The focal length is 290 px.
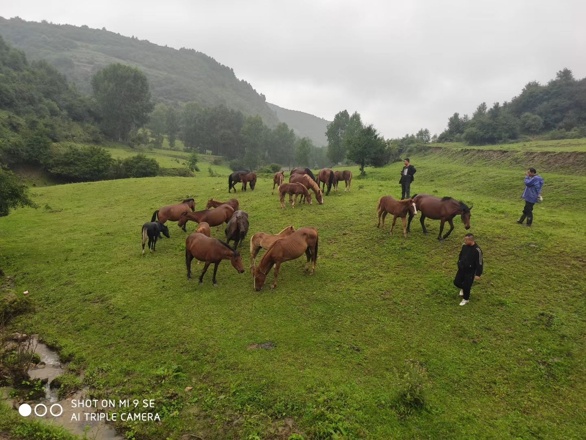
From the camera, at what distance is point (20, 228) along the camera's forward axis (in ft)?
50.0

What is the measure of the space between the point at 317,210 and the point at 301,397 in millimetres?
10412

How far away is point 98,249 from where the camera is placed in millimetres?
12359

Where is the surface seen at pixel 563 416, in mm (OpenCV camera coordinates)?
(4361, 3166, 4680)

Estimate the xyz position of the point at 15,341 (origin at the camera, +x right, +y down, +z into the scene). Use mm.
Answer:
(-6471, 2830, 6762)

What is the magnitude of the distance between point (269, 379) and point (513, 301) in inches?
250

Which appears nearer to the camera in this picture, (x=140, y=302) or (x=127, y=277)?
(x=140, y=302)

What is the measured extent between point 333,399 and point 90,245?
12561 mm

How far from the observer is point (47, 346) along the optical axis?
265 inches

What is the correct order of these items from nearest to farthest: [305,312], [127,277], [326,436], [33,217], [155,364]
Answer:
[326,436]
[155,364]
[305,312]
[127,277]
[33,217]

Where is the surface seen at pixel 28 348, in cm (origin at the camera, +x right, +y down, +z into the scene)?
(-531, 258, 582)

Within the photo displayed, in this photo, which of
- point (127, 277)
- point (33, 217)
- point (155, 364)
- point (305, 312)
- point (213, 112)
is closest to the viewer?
point (155, 364)

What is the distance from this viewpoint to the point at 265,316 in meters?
7.47

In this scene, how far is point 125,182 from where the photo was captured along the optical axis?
87.1ft

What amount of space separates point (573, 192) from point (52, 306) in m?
23.6

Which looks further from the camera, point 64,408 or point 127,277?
point 127,277

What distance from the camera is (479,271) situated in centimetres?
700

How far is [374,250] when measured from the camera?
10430 mm

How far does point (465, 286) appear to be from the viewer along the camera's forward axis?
23.9 feet

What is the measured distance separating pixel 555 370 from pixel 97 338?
9753 mm

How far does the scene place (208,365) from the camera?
5.93 m

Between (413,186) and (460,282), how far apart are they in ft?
54.3
